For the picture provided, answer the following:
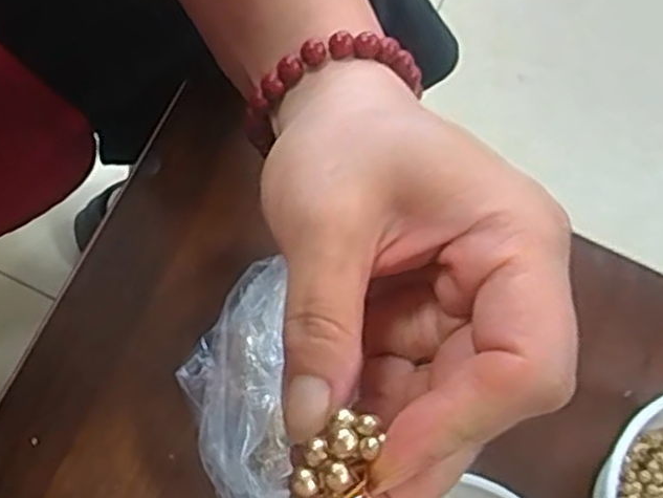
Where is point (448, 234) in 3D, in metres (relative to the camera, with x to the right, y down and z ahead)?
(0.028, -0.004, 0.205)

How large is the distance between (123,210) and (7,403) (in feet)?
0.353

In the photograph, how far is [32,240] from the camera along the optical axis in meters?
0.781

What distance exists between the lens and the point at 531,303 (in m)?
0.187

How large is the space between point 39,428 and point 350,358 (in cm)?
18.0

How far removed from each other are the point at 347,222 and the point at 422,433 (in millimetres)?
57

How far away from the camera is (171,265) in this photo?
0.354 meters

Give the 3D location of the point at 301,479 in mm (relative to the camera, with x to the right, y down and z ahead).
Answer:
(-8, 57, 182)

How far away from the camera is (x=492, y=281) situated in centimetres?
19.4

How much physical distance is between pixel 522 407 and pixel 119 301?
20.9cm

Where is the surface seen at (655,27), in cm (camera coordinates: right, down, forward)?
(42.4, -30.0, 115.1)

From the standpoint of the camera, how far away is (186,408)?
0.327 m

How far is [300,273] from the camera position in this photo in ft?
0.659

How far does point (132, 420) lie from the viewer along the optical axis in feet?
1.044

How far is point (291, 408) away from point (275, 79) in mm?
108

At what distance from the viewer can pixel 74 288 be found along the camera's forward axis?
0.329 metres

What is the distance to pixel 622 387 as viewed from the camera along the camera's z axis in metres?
0.389
